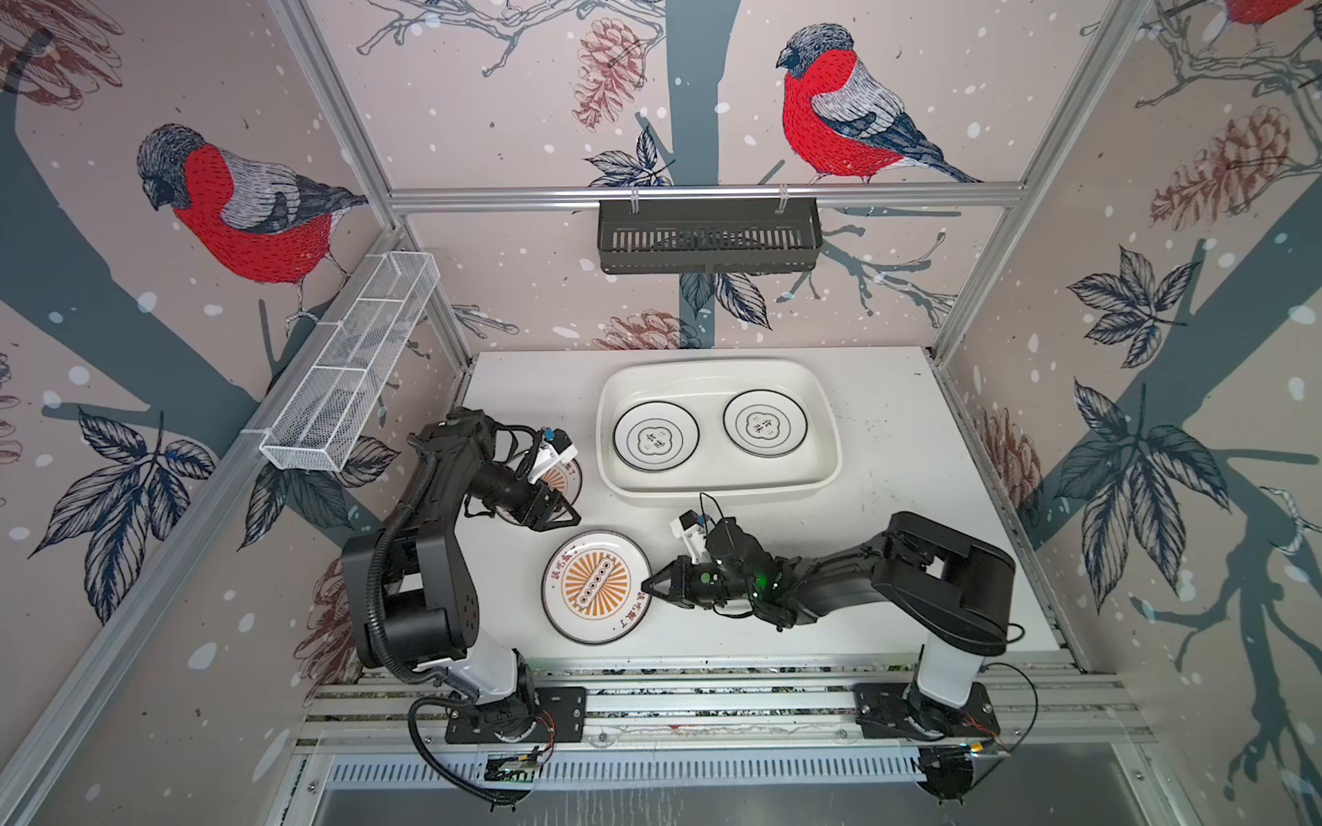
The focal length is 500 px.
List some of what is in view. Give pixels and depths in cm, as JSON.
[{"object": "black hanging wire basket", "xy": [673, 235], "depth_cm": 108.1}, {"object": "horizontal aluminium rail", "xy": [301, 192], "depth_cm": 77.0}]
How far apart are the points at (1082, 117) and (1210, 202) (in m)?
0.314
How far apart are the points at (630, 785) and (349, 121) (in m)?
1.112
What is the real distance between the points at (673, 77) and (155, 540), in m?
0.932
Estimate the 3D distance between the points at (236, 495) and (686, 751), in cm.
68.1
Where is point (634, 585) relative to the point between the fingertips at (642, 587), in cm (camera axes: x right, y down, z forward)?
-1.4, -0.1, 0.6
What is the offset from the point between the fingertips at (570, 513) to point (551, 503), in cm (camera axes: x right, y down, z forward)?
-1.0, -3.5, -8.4
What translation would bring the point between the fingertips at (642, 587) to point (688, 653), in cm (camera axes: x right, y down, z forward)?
7.5, 10.4, -0.8
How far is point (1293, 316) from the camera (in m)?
0.526
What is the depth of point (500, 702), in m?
0.636
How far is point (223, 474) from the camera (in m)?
0.603
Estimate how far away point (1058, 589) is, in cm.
90.4
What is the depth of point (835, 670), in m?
0.814
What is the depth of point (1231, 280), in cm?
58.6
